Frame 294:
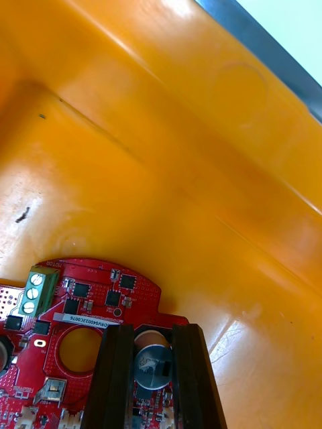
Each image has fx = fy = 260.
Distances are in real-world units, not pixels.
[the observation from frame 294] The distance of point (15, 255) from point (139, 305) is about 2.2 inches.
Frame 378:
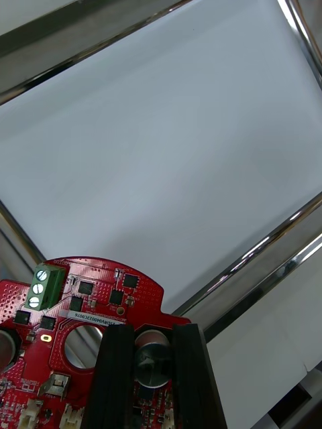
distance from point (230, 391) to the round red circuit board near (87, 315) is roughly 8.5 inches
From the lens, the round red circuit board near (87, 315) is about 4.4 inches away.
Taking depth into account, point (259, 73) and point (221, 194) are 4.7 inches apart.
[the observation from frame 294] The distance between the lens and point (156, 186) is 4.5 inches.
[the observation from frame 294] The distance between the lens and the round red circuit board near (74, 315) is 4.2 inches.
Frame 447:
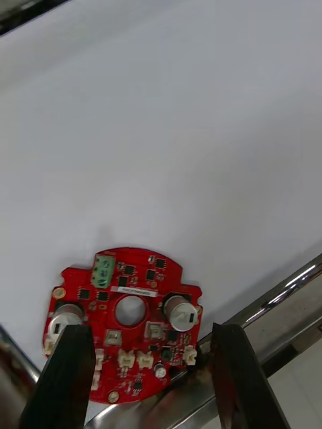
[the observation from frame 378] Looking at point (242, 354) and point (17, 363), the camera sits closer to point (17, 363).
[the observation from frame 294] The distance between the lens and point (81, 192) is 4.4 inches.
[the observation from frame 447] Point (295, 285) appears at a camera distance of 7.0 inches.
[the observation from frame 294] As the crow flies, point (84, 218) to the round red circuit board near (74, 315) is 1.6 inches.
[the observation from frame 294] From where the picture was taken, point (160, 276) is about 4.7 inches away.
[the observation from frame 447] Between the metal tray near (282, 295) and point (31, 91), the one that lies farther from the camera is the metal tray near (282, 295).
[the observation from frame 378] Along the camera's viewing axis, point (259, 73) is 9.6 inches out.
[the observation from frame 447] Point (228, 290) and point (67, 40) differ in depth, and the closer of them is point (67, 40).
